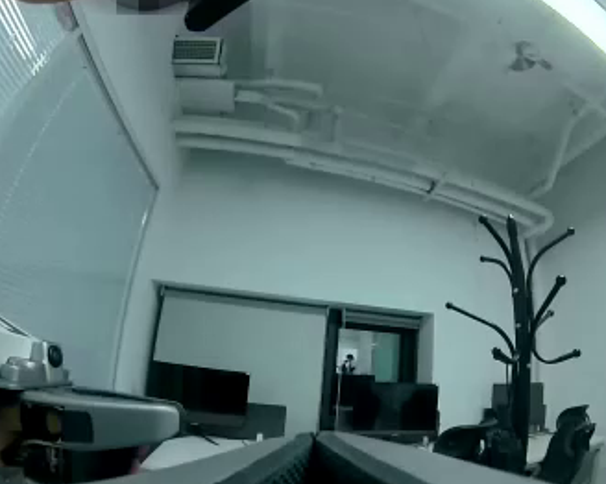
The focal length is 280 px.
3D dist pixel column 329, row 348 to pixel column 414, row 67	7.9ft
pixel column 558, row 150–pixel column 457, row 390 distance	8.0ft
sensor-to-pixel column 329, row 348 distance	7.0ft
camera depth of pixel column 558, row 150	6.7ft
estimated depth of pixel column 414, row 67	6.9ft
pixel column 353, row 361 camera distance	7.2ft
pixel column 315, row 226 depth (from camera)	7.6ft
